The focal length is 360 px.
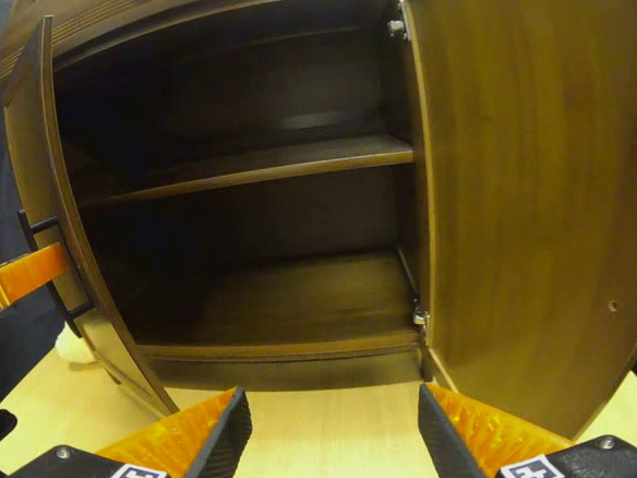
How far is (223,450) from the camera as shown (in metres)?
0.102

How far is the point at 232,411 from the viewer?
0.125 meters

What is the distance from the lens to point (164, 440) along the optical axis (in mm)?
94

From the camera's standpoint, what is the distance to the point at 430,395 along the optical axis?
0.126m

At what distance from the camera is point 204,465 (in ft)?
0.270

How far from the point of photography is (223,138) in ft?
2.159

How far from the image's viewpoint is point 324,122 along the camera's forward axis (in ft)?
2.117

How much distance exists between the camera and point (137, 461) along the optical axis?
0.077 meters
